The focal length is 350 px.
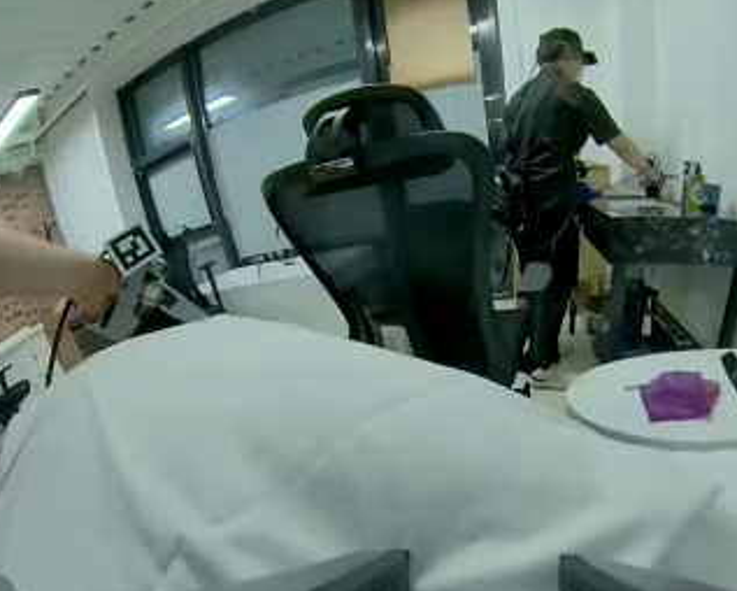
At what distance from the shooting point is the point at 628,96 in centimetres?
147.4

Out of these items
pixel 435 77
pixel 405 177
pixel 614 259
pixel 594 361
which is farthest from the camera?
pixel 435 77

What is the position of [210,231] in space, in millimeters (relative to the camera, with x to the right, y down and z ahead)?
(-1486, -624, 3473)

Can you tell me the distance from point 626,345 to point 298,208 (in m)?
1.137

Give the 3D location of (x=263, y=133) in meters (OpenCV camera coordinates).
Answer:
(-0.888, -1.322, 3.003)

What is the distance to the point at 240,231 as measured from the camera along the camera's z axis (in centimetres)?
337.9

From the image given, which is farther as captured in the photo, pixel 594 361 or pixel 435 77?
pixel 435 77

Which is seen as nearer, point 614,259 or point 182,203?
point 614,259

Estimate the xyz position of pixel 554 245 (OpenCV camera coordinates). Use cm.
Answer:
(75.0, -24.0, 134.6)

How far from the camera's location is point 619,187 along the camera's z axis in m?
1.583

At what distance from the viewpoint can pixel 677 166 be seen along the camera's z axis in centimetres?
122.7

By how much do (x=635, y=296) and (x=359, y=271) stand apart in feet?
3.328

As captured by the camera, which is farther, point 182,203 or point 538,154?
point 182,203

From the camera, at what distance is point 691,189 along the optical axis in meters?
0.966

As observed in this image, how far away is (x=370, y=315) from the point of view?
820 mm

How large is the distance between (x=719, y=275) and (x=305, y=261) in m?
1.348

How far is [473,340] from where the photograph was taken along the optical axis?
798mm

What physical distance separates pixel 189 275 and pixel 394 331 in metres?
2.262

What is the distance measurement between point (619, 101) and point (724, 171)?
2.916 ft

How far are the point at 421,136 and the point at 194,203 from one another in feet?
11.188

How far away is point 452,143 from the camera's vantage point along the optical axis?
571 mm

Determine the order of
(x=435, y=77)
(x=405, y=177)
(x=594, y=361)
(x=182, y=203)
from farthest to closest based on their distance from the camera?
(x=182, y=203) → (x=435, y=77) → (x=594, y=361) → (x=405, y=177)

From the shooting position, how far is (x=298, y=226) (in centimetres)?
85.1
